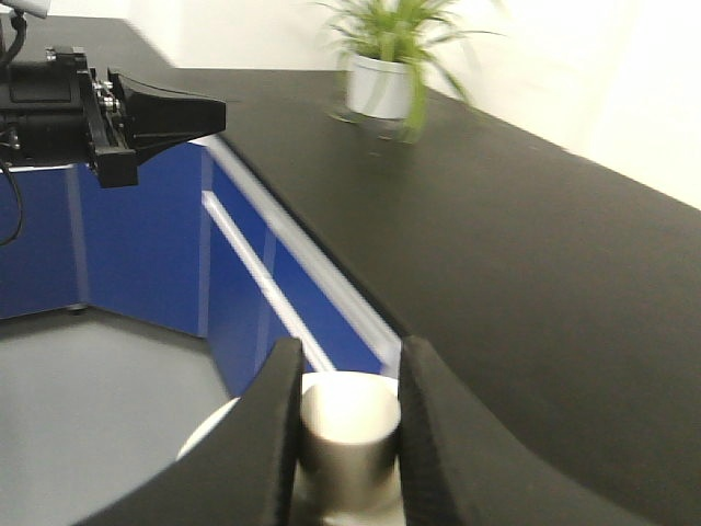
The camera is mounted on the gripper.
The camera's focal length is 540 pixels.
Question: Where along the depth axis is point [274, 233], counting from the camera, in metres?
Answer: Around 0.946 m

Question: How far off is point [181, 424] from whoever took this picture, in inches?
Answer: Around 53.3 in

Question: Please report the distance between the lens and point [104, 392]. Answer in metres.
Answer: Around 1.404 m

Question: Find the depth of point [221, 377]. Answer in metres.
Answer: Around 1.508 m

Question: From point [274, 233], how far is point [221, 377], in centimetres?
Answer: Around 72.5 cm

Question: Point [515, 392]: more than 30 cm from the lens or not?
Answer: Yes

